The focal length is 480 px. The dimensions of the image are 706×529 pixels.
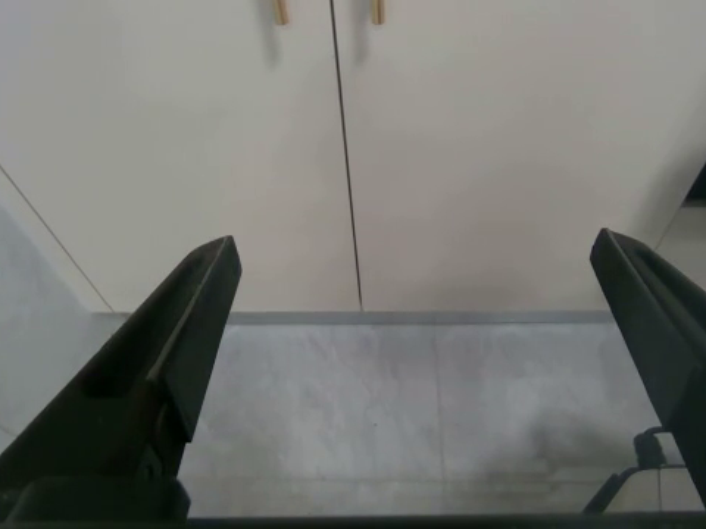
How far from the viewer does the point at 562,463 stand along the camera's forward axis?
0.66 metres

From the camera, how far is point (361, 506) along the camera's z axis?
65.0 centimetres

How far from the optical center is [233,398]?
75.8 cm

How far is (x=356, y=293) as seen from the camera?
0.70 metres

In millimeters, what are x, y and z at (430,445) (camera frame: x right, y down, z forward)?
(113, 264, 691)

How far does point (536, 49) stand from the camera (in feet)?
1.40

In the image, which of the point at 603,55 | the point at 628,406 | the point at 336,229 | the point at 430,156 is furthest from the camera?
the point at 628,406

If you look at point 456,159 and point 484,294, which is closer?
point 456,159

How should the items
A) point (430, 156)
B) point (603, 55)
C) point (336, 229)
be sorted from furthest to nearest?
point (336, 229) → point (430, 156) → point (603, 55)

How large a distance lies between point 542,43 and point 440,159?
149 millimetres

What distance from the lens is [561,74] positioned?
44.3cm

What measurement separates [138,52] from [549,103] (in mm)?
389

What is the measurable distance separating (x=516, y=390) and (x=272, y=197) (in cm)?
47.5

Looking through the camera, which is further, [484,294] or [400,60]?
[484,294]

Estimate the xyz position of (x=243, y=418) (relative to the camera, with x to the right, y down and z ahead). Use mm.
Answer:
(-165, 233, 738)

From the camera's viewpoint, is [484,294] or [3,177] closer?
[3,177]

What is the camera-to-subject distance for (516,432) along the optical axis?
2.275ft

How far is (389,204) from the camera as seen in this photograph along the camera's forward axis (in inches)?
22.59

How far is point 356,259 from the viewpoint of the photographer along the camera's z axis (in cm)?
64.9

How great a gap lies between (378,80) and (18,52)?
0.33m

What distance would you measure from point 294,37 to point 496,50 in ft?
0.59

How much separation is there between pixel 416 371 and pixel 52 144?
57.1cm

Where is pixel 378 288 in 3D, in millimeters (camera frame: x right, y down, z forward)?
(38, 35, 694)
